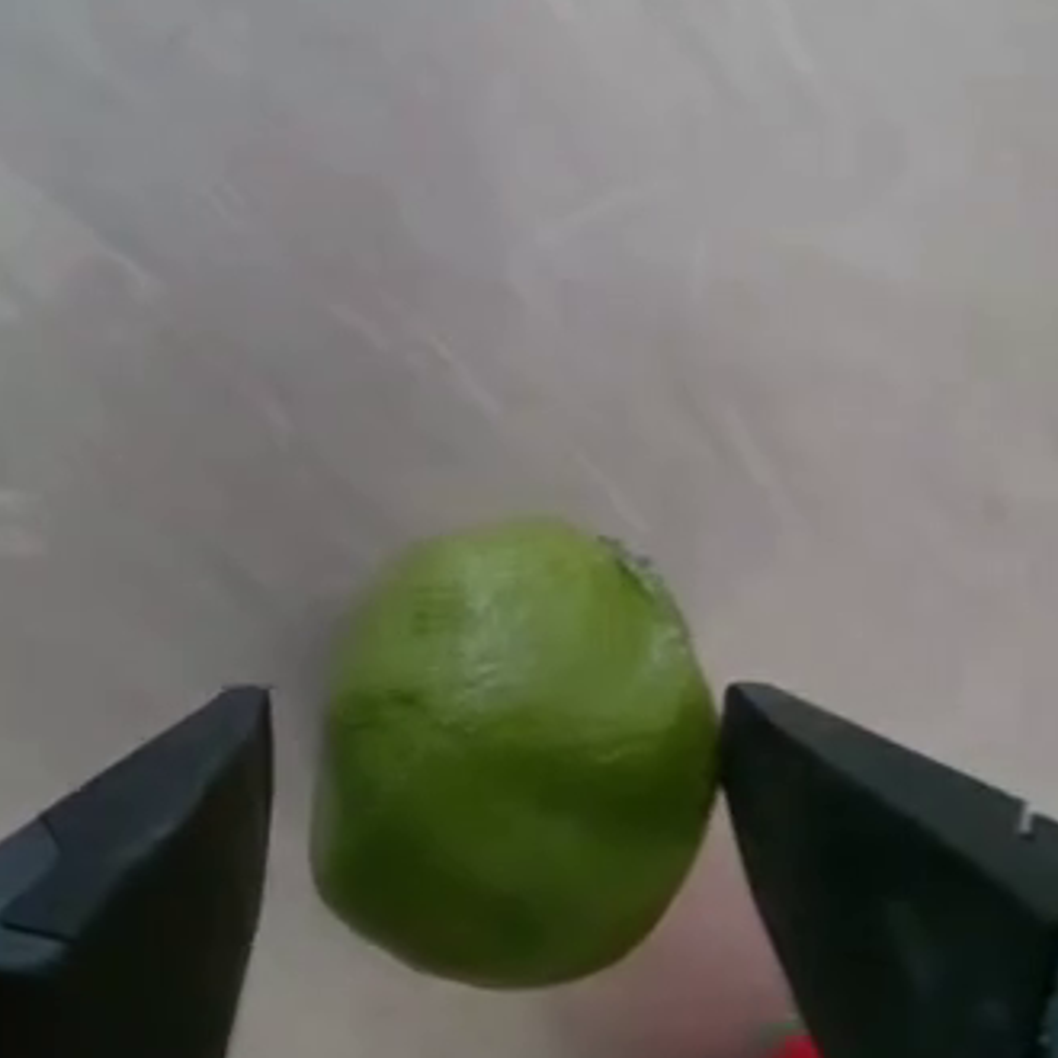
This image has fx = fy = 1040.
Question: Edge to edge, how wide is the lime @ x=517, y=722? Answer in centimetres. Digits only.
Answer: 4.1

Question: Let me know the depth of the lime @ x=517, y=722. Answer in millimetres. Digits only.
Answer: 104

